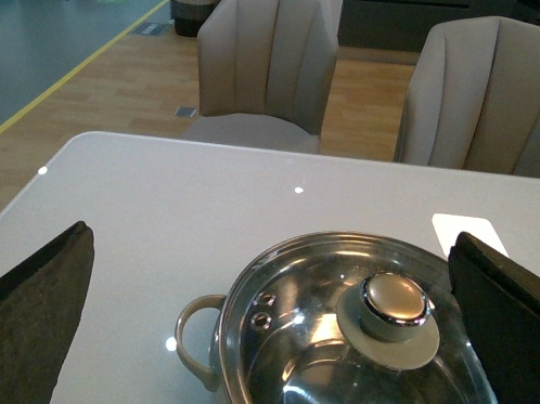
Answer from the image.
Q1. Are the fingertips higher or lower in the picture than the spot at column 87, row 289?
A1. Higher.

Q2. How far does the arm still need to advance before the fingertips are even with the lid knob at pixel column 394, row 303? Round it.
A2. ~0.12 metres.

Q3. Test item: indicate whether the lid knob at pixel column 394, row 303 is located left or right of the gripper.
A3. Right.

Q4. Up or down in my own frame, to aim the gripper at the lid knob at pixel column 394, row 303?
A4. Down.

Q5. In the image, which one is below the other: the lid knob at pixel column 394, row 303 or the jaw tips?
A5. The lid knob at pixel column 394, row 303.

